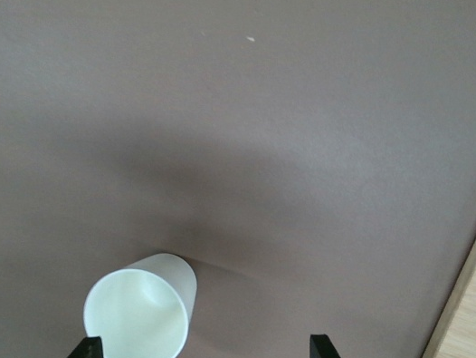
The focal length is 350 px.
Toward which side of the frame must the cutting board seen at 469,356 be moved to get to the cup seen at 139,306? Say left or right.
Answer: left
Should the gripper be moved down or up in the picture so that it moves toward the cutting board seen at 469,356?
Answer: down
